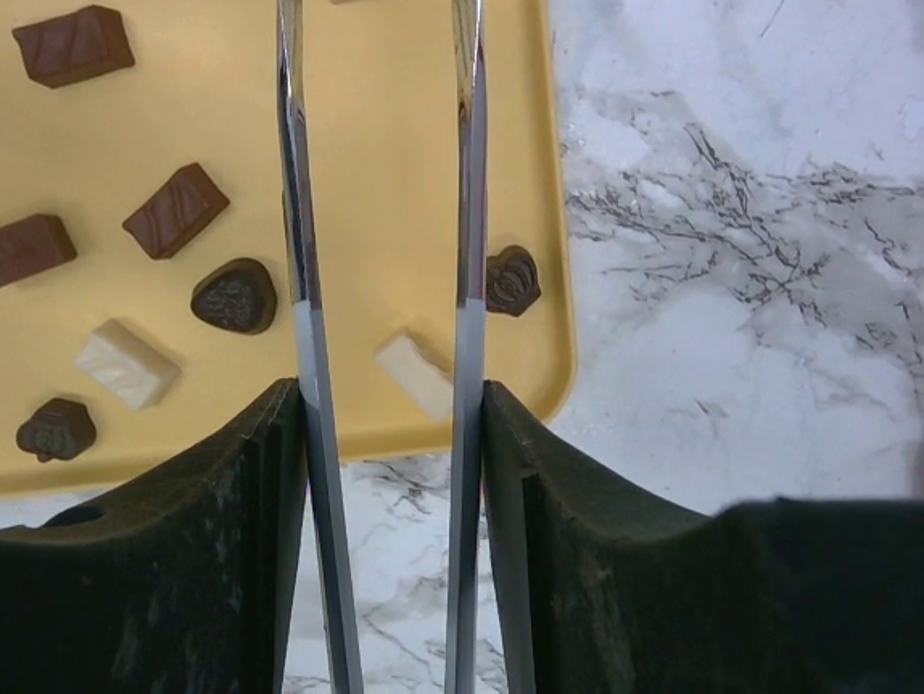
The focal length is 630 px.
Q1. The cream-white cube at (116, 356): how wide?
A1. 2.3 cm

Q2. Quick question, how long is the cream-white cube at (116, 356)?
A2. 3.6 cm

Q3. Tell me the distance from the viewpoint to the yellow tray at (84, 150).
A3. 24.6 cm

